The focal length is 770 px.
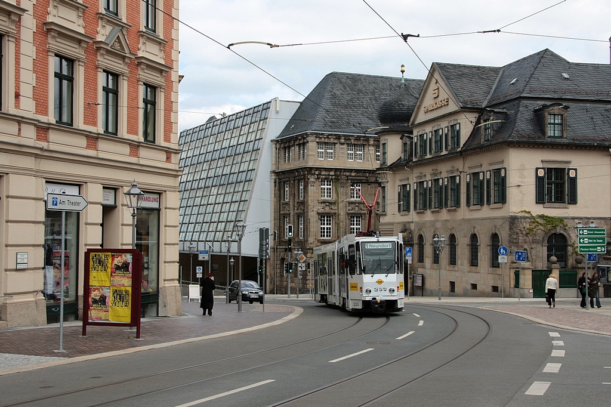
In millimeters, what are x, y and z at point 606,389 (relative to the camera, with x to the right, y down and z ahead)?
(4354, 2688, 11188)

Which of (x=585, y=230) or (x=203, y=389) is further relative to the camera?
(x=585, y=230)

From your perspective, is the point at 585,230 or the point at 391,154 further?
the point at 391,154

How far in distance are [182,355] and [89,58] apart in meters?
11.0

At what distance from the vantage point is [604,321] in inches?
1005

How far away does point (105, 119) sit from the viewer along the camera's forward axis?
937 inches

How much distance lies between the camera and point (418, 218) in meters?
59.8

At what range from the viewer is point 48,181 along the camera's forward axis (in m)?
21.1

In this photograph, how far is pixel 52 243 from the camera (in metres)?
21.3

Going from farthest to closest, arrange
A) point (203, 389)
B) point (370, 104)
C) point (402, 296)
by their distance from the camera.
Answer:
point (370, 104), point (402, 296), point (203, 389)

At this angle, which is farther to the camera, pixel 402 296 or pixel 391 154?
pixel 391 154

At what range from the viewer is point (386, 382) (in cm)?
1191

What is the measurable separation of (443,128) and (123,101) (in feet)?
112

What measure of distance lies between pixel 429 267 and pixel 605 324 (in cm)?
3383

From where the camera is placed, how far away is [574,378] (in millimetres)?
12328

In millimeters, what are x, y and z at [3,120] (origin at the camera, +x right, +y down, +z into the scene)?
(-7519, -2060, 19281)

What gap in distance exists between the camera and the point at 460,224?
52.4 metres

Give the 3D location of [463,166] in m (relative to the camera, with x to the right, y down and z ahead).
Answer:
(10.70, -2.48, 52.22)

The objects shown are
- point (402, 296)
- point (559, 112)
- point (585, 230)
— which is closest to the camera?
point (402, 296)

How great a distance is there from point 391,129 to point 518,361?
50538mm

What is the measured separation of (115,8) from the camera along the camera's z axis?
79.2ft

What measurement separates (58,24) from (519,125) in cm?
3188

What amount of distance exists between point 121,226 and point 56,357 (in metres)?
9.72
